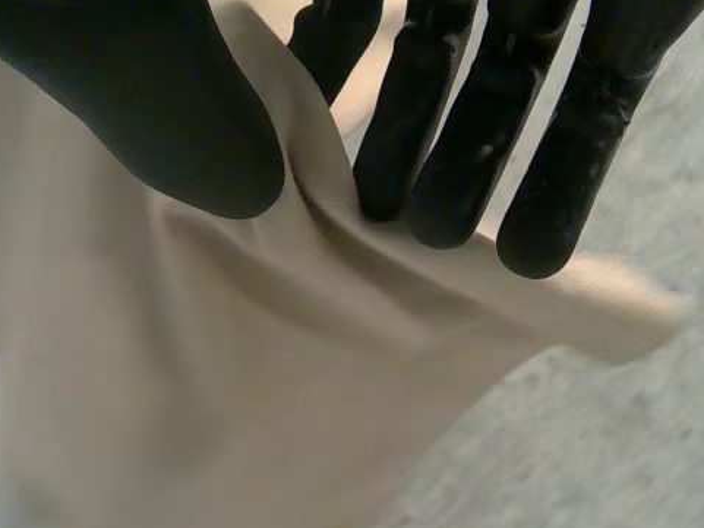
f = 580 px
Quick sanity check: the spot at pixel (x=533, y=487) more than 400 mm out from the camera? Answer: yes
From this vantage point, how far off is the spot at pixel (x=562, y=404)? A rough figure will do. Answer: It's 590 mm away.
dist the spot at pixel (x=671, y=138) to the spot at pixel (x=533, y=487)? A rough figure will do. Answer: It comes to 405 mm.
